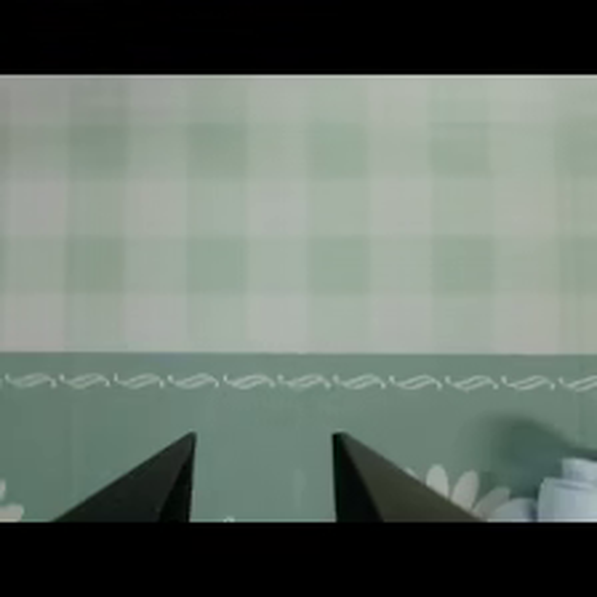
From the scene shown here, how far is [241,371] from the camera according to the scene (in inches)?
15.86

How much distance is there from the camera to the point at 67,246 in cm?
41.4

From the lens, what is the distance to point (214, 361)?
0.40m

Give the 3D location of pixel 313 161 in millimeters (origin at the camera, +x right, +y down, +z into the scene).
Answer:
(37, -116, 416)

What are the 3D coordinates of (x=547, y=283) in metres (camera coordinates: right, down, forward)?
(0.190, -0.031, 0.402)

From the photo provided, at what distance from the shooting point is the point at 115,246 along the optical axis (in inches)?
16.26

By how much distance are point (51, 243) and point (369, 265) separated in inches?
8.44

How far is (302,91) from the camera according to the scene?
420 millimetres

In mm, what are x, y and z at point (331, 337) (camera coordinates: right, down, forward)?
(48, 4, 403)

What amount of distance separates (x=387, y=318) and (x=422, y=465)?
3.83 inches

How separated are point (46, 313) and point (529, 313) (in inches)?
12.57

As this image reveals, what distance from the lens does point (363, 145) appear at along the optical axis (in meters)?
0.41

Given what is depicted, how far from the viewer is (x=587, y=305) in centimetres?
40.0

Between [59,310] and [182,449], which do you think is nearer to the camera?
[182,449]

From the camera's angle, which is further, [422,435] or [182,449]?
[422,435]

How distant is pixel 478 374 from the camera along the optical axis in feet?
1.31

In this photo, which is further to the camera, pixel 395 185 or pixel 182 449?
pixel 395 185

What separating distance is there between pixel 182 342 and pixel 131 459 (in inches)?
3.28

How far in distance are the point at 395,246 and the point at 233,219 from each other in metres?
0.11

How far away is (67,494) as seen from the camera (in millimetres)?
399

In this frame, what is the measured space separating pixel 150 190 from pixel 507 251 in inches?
9.56
